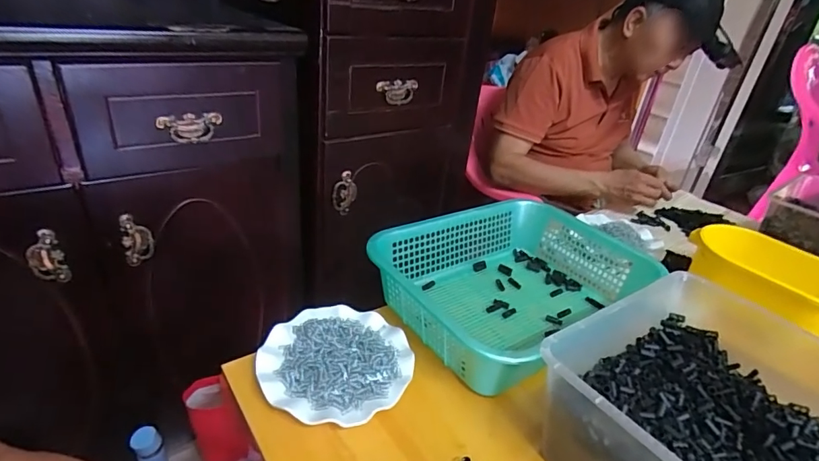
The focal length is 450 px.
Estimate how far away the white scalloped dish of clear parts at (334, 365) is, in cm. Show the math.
Edges: (254, 365), (414, 365)
Real size ≈ 19.8 cm
Apparent size = 414 − 254 = 160 px
Distance = focal length × real size / apparent size = 450 × 19.8 / 160 = 55.7 cm
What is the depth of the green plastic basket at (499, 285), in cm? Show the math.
Edges: (467, 387), (644, 253)
Real size ≈ 34.6 cm
Apparent size = √((644 − 467)² + (387 − 253)²) = 222 px
Distance = focal length × real size / apparent size = 450 × 34.6 / 222 = 70.1 cm
